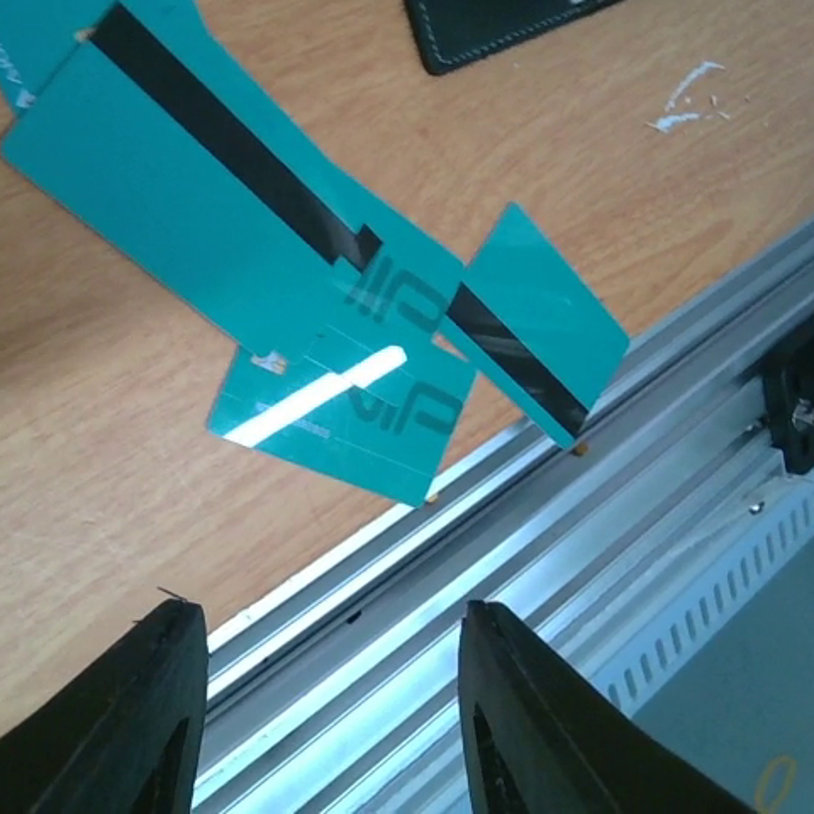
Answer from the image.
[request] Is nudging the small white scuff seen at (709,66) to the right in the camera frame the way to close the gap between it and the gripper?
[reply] no
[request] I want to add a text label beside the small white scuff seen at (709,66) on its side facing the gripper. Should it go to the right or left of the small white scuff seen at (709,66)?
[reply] left
